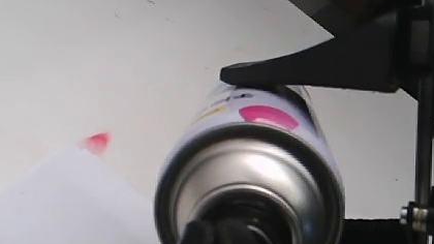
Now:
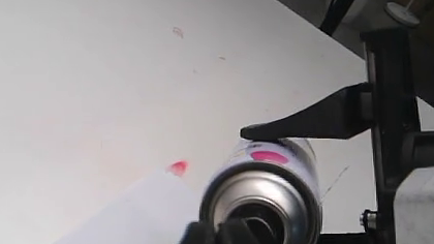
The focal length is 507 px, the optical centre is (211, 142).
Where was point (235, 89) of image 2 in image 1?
[167, 42]
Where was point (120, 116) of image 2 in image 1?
[18, 70]
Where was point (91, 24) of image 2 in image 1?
out of view
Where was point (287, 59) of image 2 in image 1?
[226, 10]
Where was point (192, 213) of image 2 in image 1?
[119, 202]
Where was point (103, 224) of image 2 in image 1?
out of view
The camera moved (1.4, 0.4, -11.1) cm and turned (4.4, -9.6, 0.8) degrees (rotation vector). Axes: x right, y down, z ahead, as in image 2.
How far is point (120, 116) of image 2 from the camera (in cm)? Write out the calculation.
In image 1: (18, 70)
Lens distortion: small
Corrected for the turn = (18, 70) rotated by (-4.4, 9.6, -0.8) degrees = (111, 114)
Shift in x = 111 - 120 = -9 px, too small to triangulate
Depth ≈ 53.3 cm
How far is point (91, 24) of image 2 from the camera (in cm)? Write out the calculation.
In image 1: out of view, so can't triangulate
Depth ≈ 64.5 cm
